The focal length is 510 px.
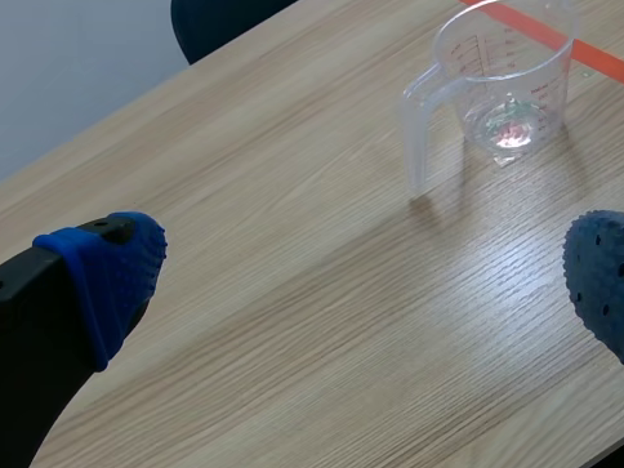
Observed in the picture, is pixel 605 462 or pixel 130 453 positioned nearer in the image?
pixel 605 462

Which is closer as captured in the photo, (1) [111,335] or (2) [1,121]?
(1) [111,335]

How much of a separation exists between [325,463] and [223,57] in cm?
49.9

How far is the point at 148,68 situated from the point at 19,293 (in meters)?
0.734

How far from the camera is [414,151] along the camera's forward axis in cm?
35.5

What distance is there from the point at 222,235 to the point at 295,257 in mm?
81

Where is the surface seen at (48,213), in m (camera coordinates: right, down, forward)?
(-0.289, -0.023, 0.559)

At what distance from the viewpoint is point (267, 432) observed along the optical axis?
318mm

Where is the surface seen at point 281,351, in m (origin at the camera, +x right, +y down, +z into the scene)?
(-0.020, 0.080, 0.349)

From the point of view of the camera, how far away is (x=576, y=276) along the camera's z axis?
10.7 cm

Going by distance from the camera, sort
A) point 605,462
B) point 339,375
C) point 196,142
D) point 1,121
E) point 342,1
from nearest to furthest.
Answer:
point 605,462 → point 339,375 → point 196,142 → point 342,1 → point 1,121

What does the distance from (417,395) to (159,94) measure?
497 mm

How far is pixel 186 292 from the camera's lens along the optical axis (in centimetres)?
41.4

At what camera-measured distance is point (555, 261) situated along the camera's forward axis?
312mm

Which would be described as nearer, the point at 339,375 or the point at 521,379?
the point at 521,379

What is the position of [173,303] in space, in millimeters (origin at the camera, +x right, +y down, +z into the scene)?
(-111, 56, 412)

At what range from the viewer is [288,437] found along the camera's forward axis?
31.2 cm

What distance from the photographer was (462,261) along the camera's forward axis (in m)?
0.337

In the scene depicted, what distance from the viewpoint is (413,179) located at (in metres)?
0.375

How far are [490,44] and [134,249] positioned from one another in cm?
35.2

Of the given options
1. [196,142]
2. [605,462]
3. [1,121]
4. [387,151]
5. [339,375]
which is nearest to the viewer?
[605,462]

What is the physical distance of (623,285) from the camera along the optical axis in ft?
0.304

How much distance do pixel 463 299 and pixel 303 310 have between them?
111 mm
